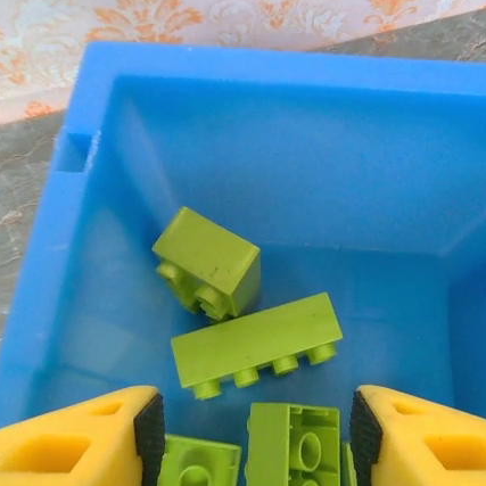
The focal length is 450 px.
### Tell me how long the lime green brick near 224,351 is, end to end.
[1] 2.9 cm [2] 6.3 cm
2

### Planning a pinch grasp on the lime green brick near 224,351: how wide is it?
2.0 cm

